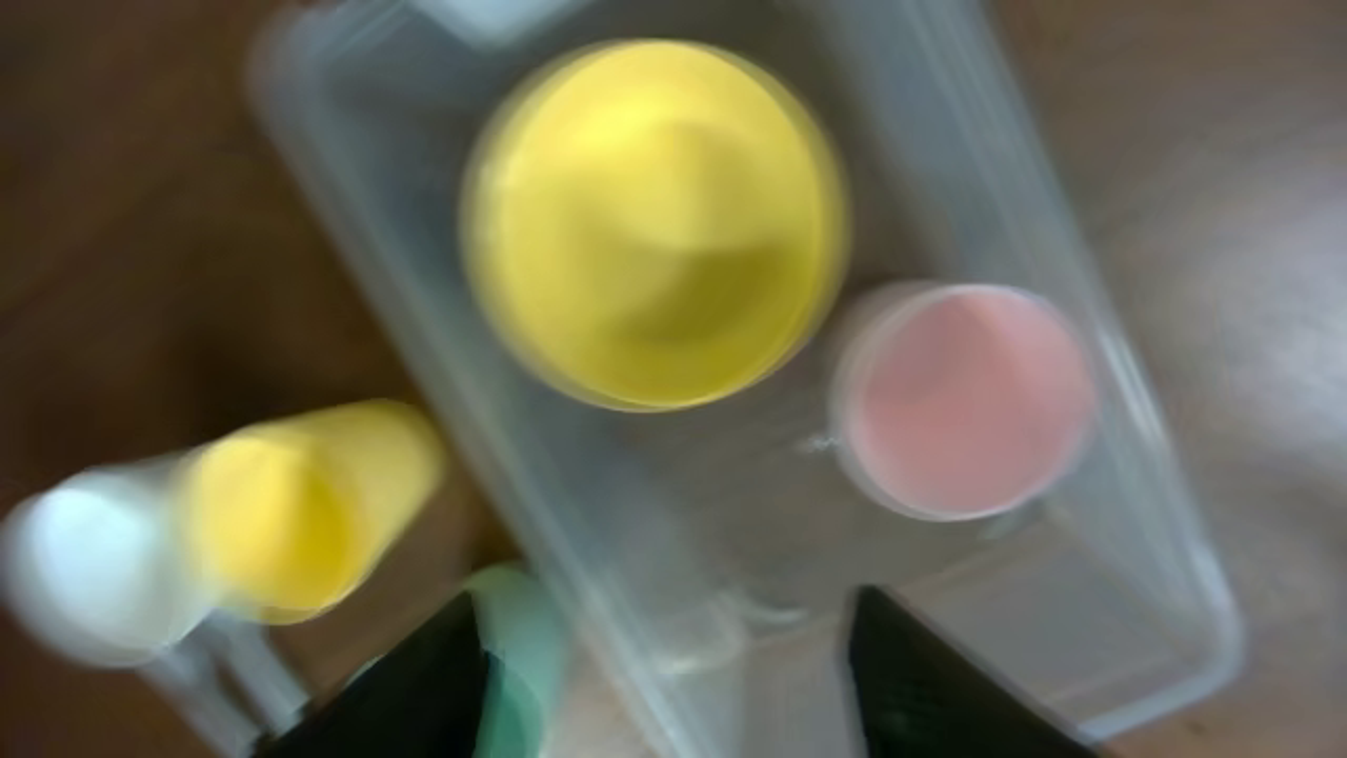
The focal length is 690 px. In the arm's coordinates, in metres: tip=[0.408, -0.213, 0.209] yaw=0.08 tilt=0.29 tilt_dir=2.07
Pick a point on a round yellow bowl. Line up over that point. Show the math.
Round yellow bowl: pixel (657, 224)
Spot straight below the gripper: (723, 398)
Gap right in the image ~ -0.029 m
Gap up in the image ~ 0.060 m
Image right, in the arm's axes = (cos(yaw), sin(yaw)) = (cos(0.08), sin(0.08)) = (0.997, 0.080)
Image up, in the arm's axes = (-sin(yaw), cos(yaw)) = (-0.080, 0.997)
Move = gap right * image right + gap up * image up = -0.029 * (0.997, 0.080) + 0.060 * (-0.080, 0.997) = (-0.034, 0.057) m
Target = tip + move = (0.408, -0.213) + (-0.034, 0.057) = (0.374, -0.156) m
Length of the move = sqrt((-0.034)**2 + 0.057**2) = 0.066 m
Lined up before the move (within 0.02 m)? 0.066 >= 0.02, so no
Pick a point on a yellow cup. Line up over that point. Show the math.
Yellow cup: pixel (306, 491)
Spot straight below the gripper: (723, 398)
Gap right in the image ~ -0.159 m
Gap up in the image ~ -0.042 m
Image right, in the arm's axes = (cos(yaw), sin(yaw)) = (cos(0.08), sin(0.08)) = (0.997, 0.080)
Image up, in the arm's axes = (-sin(yaw), cos(yaw)) = (-0.080, 0.997)
Move = gap right * image right + gap up * image up = -0.159 * (0.997, 0.080) + (-0.042) * (-0.080, 0.997) = (-0.155, -0.055) m
Target = tip + move = (0.408, -0.213) + (-0.155, -0.055) = (0.253, -0.268) m
Length of the move = sqrt((-0.155)**2 + (-0.055)**2) = 0.164 m
Lined up before the move (within 0.02 m)? 0.164 >= 0.02, so no
